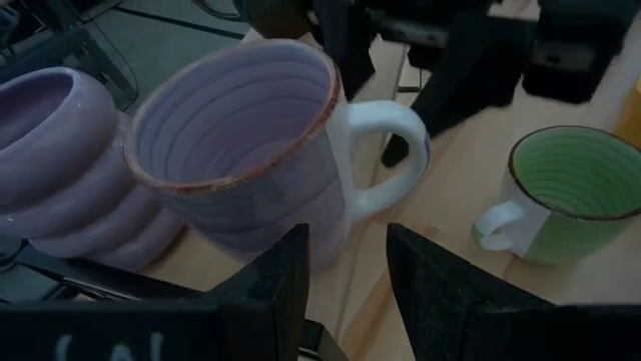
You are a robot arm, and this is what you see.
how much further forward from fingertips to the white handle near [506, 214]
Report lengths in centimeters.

12.0 cm

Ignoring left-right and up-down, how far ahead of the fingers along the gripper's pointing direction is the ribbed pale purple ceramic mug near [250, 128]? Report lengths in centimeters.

6.3 cm

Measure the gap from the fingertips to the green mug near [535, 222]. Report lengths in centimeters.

18.7 cm

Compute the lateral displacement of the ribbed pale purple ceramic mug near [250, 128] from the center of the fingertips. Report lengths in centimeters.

left 4.6 cm

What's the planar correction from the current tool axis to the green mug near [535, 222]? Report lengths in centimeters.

right 14.2 cm and down 4.9 cm

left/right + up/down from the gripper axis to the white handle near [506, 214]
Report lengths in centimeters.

right 12.5 cm and down 4.7 cm

